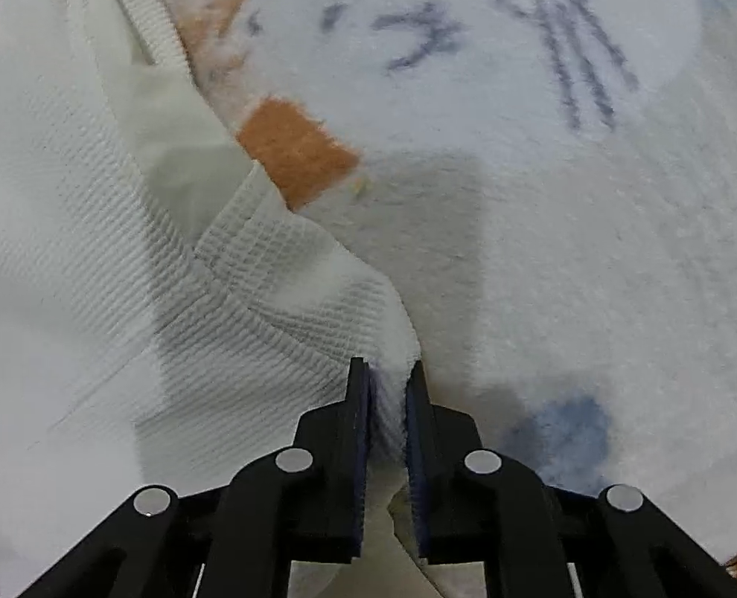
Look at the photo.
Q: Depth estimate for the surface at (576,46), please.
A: 0.102 meters
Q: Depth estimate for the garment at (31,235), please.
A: 0.110 meters
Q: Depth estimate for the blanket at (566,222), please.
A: 0.114 meters
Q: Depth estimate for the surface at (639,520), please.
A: 0.060 meters
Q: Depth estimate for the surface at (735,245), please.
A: 0.101 meters
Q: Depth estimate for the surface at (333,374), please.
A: 0.115 meters
